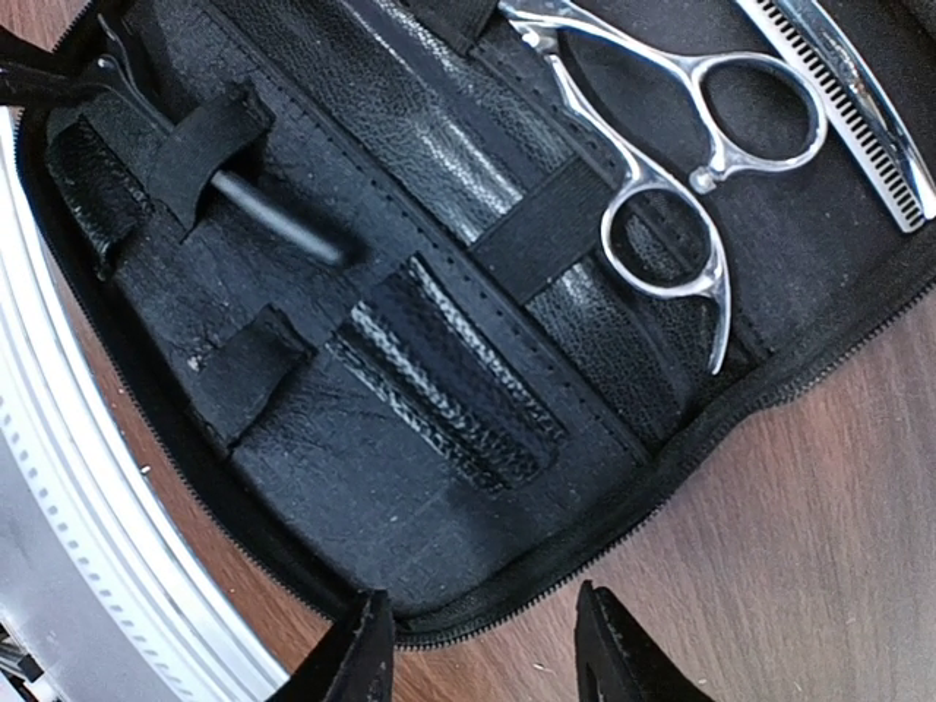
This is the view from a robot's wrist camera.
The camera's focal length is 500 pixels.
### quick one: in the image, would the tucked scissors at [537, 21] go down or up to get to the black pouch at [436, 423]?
down

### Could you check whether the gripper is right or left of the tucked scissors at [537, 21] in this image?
left

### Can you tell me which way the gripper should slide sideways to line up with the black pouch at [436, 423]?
left

